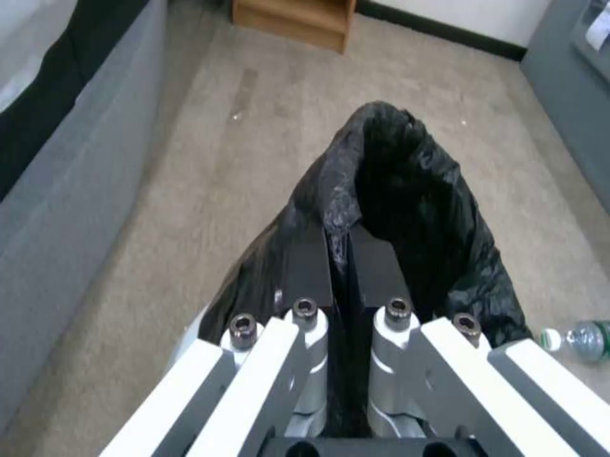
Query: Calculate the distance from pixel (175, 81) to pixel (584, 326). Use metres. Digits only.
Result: 1.043
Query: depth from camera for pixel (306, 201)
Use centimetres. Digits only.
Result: 13.3
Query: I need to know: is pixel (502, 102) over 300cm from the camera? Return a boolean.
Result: false
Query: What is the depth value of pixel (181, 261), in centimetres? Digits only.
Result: 56.9
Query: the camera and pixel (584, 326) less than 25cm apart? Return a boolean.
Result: false
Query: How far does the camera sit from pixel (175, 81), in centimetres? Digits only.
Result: 84.5
